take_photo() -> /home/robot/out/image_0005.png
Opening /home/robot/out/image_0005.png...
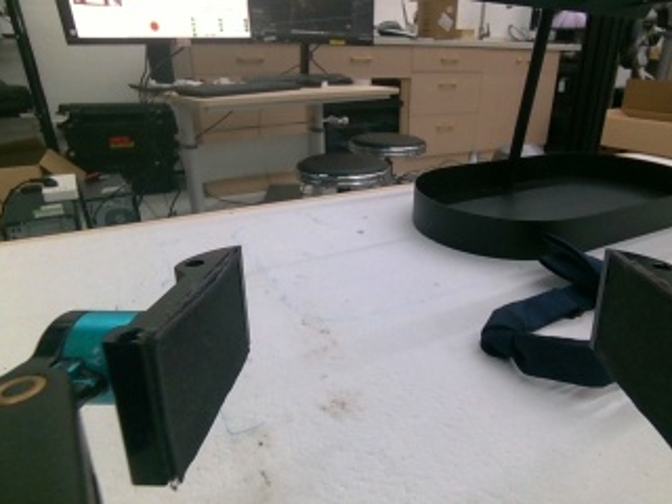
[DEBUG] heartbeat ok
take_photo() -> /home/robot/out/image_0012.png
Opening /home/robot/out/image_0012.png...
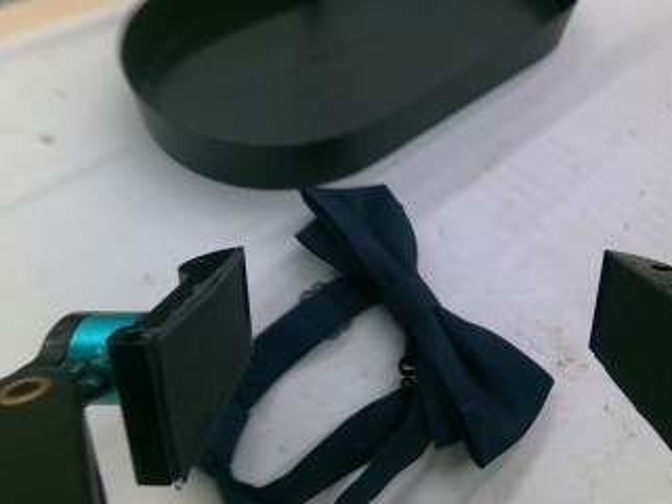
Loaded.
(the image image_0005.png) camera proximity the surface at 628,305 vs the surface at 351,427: The surface at 628,305.
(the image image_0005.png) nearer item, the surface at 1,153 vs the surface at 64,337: The surface at 64,337.
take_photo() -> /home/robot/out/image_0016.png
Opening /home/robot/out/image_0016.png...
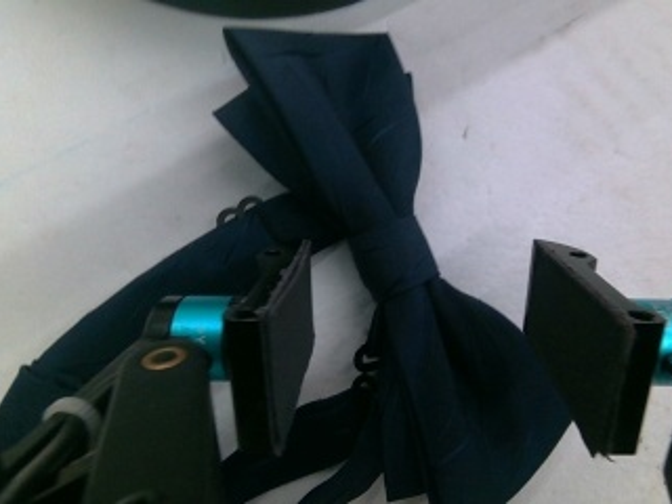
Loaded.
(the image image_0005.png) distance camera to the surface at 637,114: 2092 millimeters.
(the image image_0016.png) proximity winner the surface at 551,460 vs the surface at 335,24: The surface at 551,460.
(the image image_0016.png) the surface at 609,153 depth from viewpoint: 132 millimeters.
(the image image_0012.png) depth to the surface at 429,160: 233 millimeters.
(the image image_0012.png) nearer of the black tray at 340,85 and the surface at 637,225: The surface at 637,225.
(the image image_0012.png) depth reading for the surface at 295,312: 177 millimeters.
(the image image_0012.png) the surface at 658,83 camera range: 270 millimeters.
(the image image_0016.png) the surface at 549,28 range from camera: 139 millimeters.
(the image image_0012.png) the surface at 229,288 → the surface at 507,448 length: 114 millimeters.
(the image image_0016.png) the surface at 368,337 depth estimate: 116 millimeters.
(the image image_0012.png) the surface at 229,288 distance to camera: 92 millimeters.
